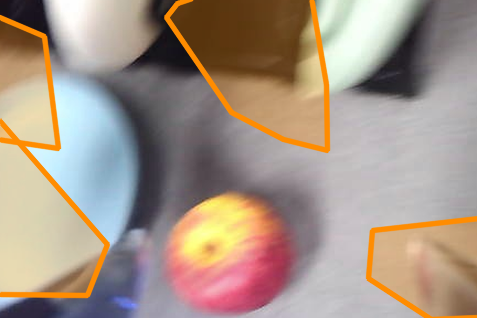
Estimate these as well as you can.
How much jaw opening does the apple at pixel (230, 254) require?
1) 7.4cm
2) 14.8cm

1)

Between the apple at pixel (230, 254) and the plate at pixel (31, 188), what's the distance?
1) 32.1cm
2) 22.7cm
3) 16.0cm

2)

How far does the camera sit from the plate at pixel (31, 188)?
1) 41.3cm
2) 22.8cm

1)

